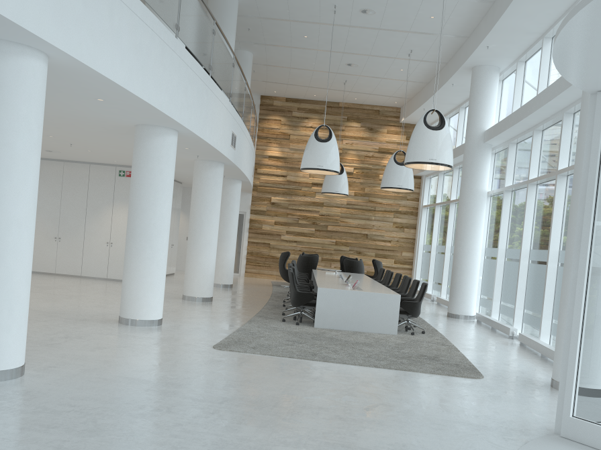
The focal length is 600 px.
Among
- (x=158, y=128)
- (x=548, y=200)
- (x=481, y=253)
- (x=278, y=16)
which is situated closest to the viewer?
(x=158, y=128)

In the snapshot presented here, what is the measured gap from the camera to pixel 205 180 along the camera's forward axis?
13070 millimetres

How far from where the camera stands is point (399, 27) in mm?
14091

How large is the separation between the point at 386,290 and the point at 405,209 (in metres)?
10.9

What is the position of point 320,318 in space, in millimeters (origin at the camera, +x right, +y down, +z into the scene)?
(361, 1676, 10604)

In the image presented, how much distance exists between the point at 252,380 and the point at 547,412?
10.3 feet

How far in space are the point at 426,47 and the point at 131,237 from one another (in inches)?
377

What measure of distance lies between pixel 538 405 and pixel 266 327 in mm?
4920

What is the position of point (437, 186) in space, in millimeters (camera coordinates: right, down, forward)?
(4596, -1301, 19999)

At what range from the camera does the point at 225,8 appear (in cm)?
1318

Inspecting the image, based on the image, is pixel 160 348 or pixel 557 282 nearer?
pixel 160 348

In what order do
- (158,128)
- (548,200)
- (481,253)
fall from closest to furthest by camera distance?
(158,128)
(548,200)
(481,253)

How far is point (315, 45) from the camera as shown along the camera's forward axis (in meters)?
16.0

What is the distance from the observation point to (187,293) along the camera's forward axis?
42.9 ft

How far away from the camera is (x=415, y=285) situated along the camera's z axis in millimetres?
11718

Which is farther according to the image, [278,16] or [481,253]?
[481,253]

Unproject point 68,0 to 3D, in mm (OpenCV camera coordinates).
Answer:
(-2142, -2076, 5687)

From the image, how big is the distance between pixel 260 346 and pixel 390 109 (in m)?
15.3

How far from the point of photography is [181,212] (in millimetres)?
22190

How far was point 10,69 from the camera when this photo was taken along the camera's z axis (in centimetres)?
550

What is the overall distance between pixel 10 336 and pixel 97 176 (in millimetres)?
11093

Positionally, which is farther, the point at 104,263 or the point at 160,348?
the point at 104,263

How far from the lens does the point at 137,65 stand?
23.7 feet
